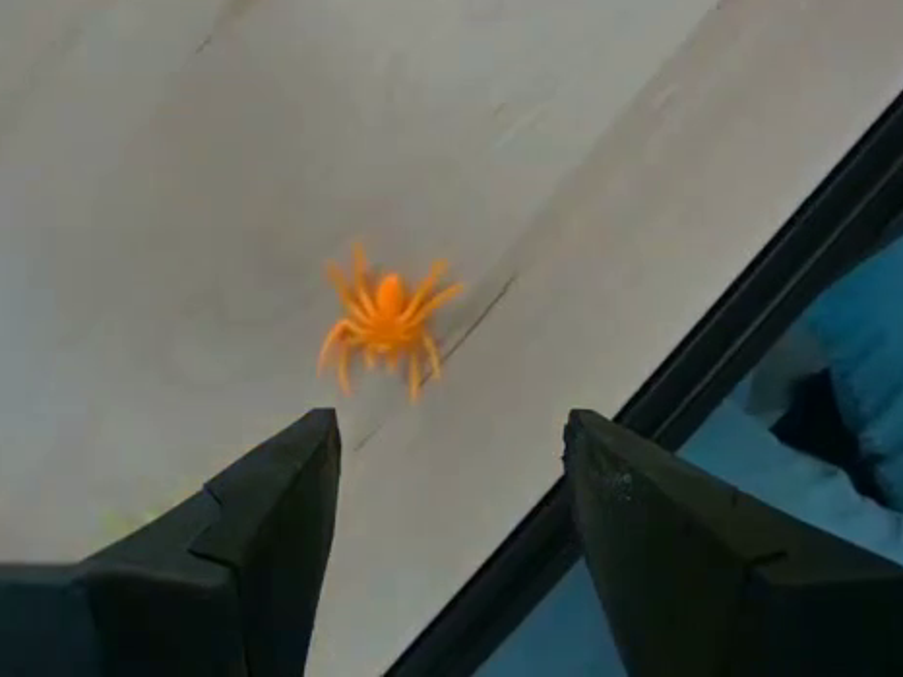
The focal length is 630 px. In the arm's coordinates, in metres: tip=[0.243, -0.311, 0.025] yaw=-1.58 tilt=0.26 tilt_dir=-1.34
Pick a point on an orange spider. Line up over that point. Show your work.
Orange spider: pixel (386, 324)
Where the gripper would land: (409, 376)
Gap right in the image ≈ -0.005 m
Gap up in the image ≈ 0.013 m
Image right, in the arm's axes = (cos(yaw), sin(yaw)) = (cos(-1.58), sin(-1.58)) = (-0.009, -1.000)
Image up, in the arm's axes = (-sin(yaw), cos(yaw)) = (1.000, -0.009)
Move = gap right × image right + gap up × image up = -0.005 × (-0.009, -1.000) + 0.013 × (1.000, -0.009) = (0.013, 0.005) m
Goal = tip + move = (0.243, -0.311) + (0.013, 0.005) = (0.256, -0.306) m
Length of the move = √(0.013² + 0.005²) = 0.014 m
Already lined up (within 0.02 m)? 0.014 < 0.02, so yes
